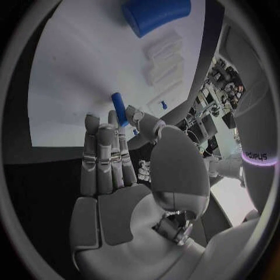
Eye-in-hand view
Tell me how far into the scene the peg at 120,108 sits, measured from the camera.
[A] 2.4 centimeters
[B] 5.2 centimeters
[C] 11.1 centimeters
[D] 1.1 centimeters
Answer:
C
Estimate the camera's range to the point at 162,75.
[A] 21.1 centimeters
[B] 8.7 centimeters
[C] 13.5 centimeters
[D] 5.5 centimeters
Answer:
C
How far away from the viewer does the point at 207,128 sit?
[A] 37.5 centimeters
[B] 62.8 centimeters
[C] 105.3 centimeters
[D] 22.3 centimeters
Answer:
C
Guess how far the point at 78,112 is from the lens.
[A] 11.1 centimeters
[B] 16.7 centimeters
Answer:
A
Tell me the distance between the camera and the point at 105,69.
[A] 17.2 centimeters
[B] 8.1 centimeters
[C] 3.8 centimeters
Answer:
B
